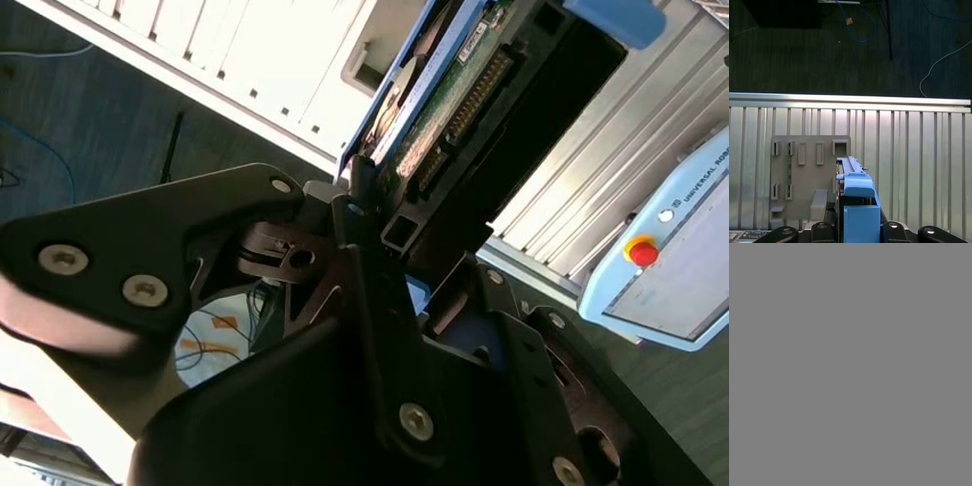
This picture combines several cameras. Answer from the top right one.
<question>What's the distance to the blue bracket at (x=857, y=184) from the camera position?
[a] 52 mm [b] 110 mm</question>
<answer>b</answer>
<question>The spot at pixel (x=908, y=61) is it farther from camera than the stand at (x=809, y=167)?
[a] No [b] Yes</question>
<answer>b</answer>
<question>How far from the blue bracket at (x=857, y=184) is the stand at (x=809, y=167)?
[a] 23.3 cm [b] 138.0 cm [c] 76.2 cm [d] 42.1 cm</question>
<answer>d</answer>
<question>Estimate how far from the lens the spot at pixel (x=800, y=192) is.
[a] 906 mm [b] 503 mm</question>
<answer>b</answer>
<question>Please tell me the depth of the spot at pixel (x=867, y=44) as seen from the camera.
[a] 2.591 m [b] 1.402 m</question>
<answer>b</answer>
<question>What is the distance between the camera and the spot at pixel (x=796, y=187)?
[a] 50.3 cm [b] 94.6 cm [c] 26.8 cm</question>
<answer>a</answer>
